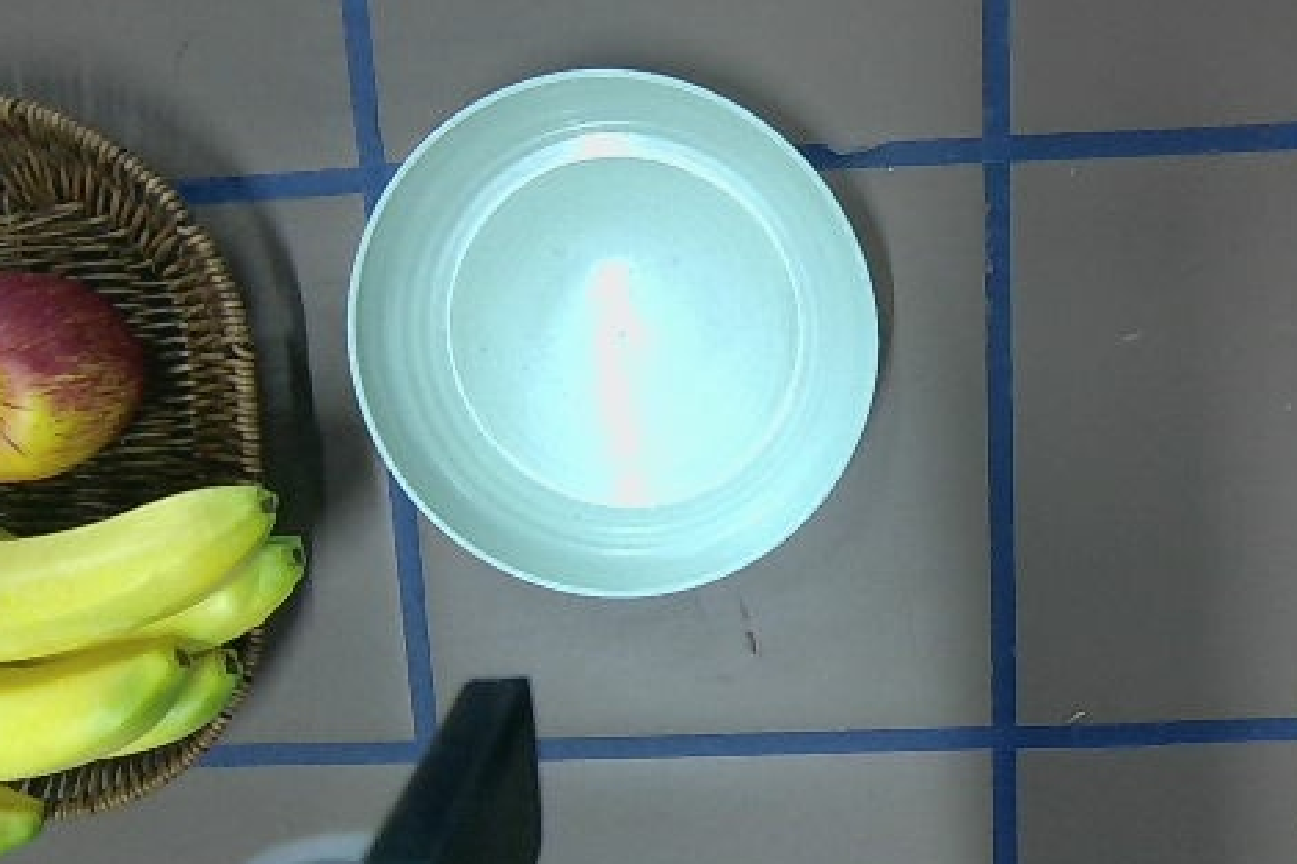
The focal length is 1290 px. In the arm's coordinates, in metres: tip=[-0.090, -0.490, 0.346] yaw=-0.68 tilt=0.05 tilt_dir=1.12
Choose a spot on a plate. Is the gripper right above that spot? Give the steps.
Plate: at (614, 324)
Going straight down, the gripper lands at: (889, 348)
Error right in the picture ~ -0.106 m
Error up in the picture ~ 0.012 m
Picture right, in the arm's axes = (cos(yaw), sin(yaw)) = (cos(-0.68), sin(-0.68)) = (0.778, -0.629)
Picture up, in the arm's axes = (-sin(yaw), cos(yaw)) = (0.629, 0.778)
Move = error right * picture right + error up * picture up = -0.106 * (0.778, -0.629) + 0.012 * (0.629, 0.778) = (-0.075, 0.076) m
Target = tip + move = (-0.090, -0.490) + (-0.075, 0.076) = (-0.165, -0.414) m
Length of the move = sqrt((-0.075)**2 + 0.076**2) = 0.107 m
Lined up (within 0.02 m)? 0.107 >= 0.02, so no
